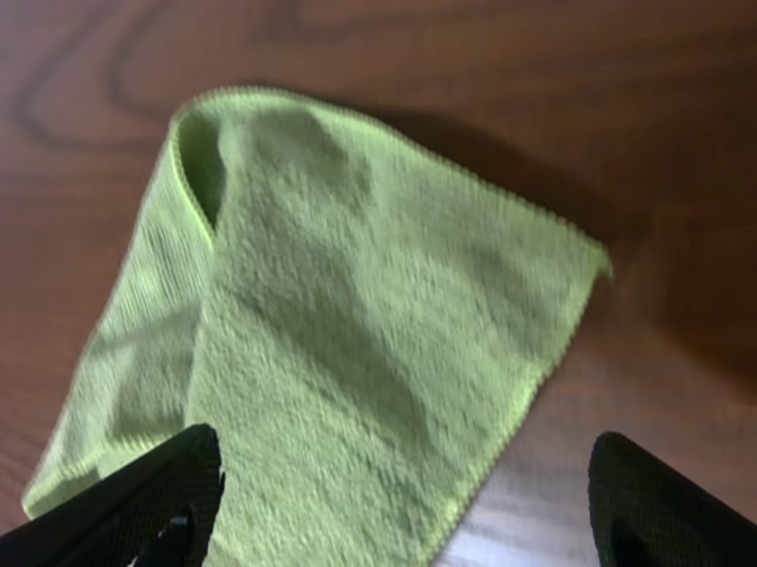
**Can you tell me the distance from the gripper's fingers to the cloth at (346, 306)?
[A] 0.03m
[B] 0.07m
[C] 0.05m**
B

